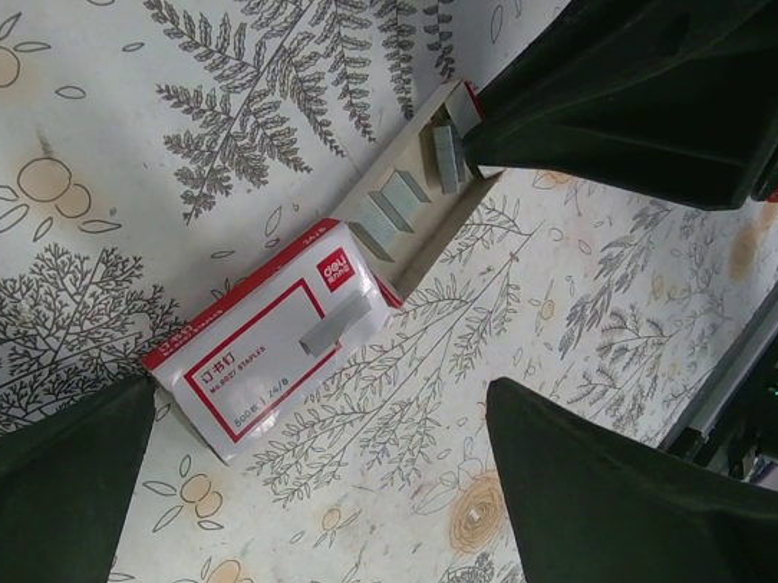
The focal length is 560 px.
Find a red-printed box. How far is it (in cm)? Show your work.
Position in the image: (307, 309)
Edge pixels: (184, 411), (367, 269)
Size in the image = √((367 - 184)² + (411 - 269)²) = 232 px
Actual size ≈ 6.8 cm
Depth = focal length × actual size / size in the image = 560 × 6.8 / 232 = 16.4 cm
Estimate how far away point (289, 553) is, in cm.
19.6
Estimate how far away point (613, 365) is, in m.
0.297
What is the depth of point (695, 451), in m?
0.391
